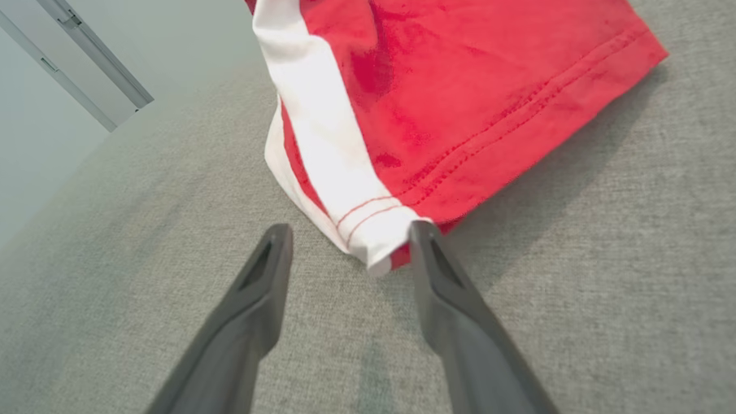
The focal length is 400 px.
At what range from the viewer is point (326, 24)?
153 mm

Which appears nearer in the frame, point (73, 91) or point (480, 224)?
point (480, 224)

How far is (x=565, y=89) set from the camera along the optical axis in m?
0.140

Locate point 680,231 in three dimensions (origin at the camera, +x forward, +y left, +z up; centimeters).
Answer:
(12.1, -9.1, -0.7)

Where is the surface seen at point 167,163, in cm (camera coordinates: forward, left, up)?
(32.5, 16.9, 3.7)

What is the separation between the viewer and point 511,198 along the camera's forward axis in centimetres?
15.2

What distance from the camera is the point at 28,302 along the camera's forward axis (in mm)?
283

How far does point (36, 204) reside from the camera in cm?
76.8

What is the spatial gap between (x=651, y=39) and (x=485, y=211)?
0.302 ft

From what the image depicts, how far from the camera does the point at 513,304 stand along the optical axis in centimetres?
12.8

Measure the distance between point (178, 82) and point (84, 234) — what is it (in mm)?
753

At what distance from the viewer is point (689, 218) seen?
0.401ft

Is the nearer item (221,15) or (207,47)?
(221,15)

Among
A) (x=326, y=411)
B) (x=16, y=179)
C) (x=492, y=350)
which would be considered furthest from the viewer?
(x=16, y=179)

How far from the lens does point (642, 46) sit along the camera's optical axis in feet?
0.508

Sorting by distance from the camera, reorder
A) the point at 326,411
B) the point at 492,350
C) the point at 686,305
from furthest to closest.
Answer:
the point at 326,411 > the point at 686,305 > the point at 492,350

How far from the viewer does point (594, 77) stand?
145mm

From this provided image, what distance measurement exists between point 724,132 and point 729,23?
6.6 cm

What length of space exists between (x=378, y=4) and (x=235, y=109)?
194 mm

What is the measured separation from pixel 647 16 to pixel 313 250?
18.7 centimetres

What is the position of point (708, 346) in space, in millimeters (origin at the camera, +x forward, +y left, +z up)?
(102, -84, -34)

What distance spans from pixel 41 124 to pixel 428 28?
97.2cm
